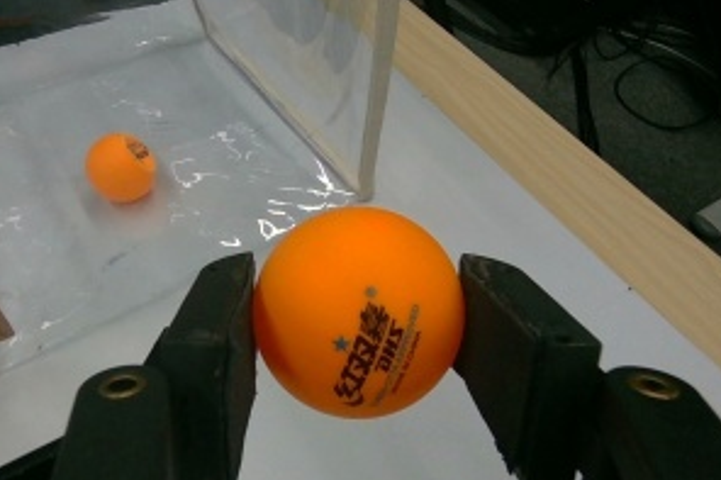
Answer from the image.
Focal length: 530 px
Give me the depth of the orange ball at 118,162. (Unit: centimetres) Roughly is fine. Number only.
30

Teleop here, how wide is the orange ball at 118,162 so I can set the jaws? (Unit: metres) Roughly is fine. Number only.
0.04

